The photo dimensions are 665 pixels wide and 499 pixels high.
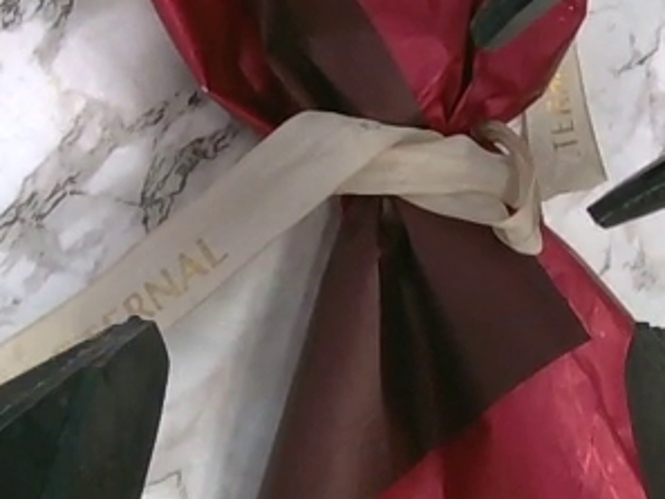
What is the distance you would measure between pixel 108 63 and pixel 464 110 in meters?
0.111

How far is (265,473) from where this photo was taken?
0.266 m

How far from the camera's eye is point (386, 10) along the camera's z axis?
0.831 feet

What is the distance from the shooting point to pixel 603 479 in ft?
0.805

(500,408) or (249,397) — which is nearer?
(500,408)

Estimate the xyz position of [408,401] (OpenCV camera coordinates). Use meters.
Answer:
(0.024, 0.047, 0.269)

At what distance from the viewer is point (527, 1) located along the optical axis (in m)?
0.202

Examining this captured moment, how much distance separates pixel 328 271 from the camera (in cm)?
26.7

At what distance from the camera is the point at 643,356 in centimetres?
13.7

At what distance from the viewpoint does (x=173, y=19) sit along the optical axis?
0.245 m

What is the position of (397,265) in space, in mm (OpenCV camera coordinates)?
(20, 5, 262)

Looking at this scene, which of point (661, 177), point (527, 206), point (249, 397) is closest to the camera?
point (661, 177)

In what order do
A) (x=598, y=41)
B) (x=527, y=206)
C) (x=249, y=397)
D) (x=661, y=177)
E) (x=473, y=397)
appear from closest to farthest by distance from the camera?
(x=661, y=177) < (x=527, y=206) < (x=473, y=397) < (x=249, y=397) < (x=598, y=41)

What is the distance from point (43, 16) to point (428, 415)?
0.554 ft

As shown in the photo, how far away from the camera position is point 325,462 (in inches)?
10.10

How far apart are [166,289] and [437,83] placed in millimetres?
100

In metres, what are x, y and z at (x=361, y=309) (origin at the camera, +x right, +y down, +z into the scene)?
(0.009, 0.018, 0.259)

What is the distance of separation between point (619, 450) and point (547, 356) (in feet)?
0.118

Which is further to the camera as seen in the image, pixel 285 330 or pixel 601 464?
pixel 285 330

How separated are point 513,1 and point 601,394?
0.404ft

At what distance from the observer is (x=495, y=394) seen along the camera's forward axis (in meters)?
0.245

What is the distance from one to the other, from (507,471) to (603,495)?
2.8cm

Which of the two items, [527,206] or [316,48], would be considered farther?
[316,48]
